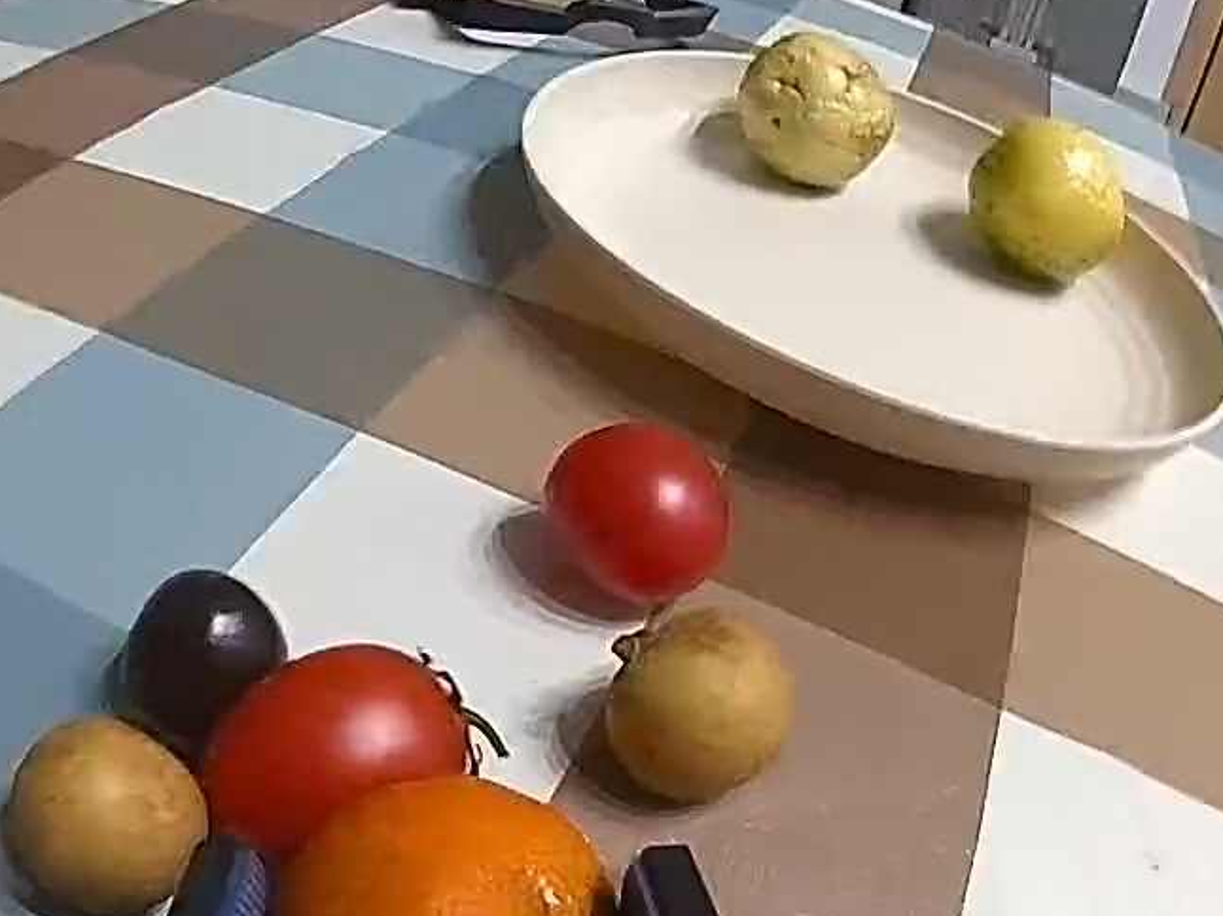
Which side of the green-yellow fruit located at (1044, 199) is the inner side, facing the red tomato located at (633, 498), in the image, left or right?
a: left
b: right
a
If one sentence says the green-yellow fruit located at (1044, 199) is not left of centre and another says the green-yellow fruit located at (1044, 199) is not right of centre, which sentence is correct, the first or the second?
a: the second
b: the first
b
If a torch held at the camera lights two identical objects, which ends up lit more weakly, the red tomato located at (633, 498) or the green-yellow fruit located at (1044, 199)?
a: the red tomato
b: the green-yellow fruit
b
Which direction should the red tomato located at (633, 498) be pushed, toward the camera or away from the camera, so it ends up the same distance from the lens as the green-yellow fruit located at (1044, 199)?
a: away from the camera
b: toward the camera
a
